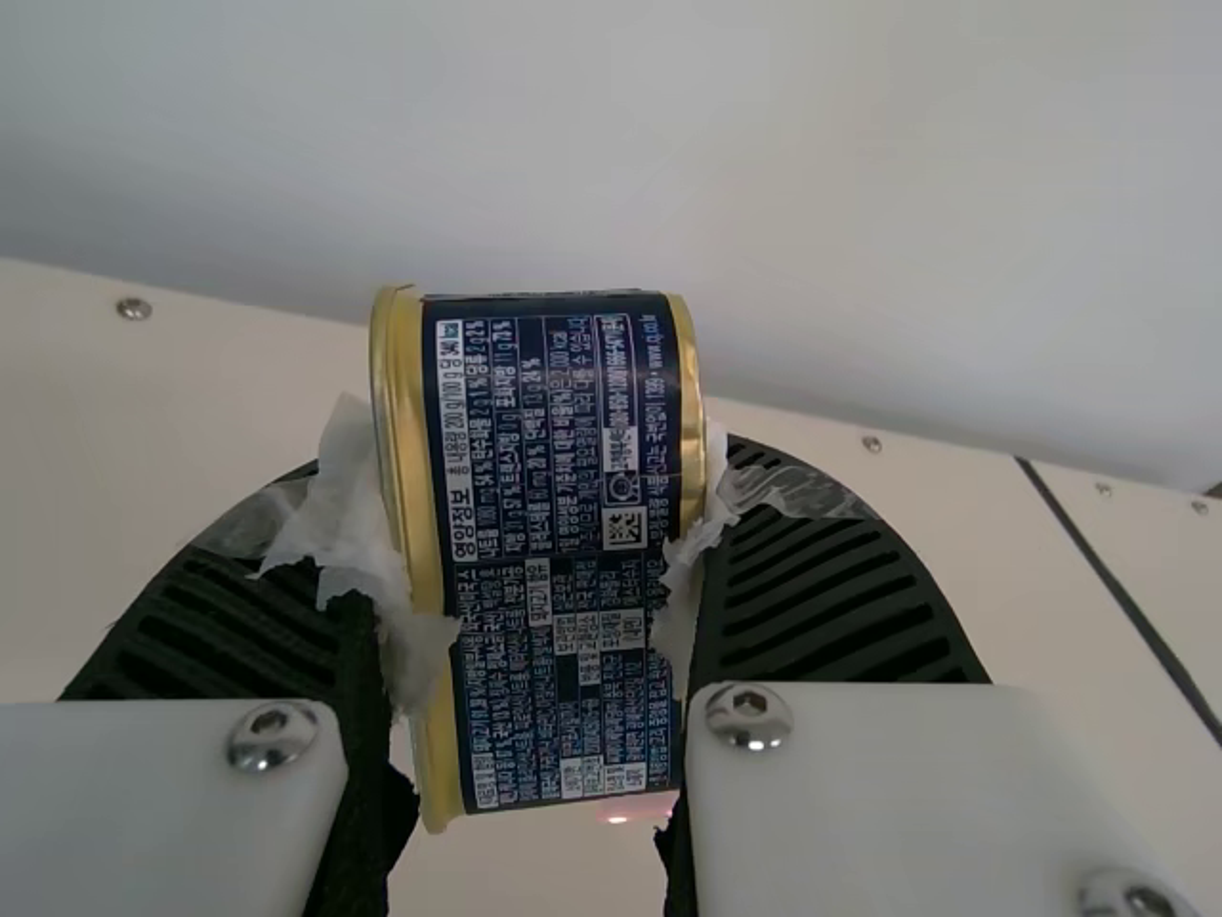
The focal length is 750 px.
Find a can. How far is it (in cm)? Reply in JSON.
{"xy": [541, 415], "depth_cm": 10.5}
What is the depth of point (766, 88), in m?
0.365
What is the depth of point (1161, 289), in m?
0.480
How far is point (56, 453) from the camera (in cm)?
27.1
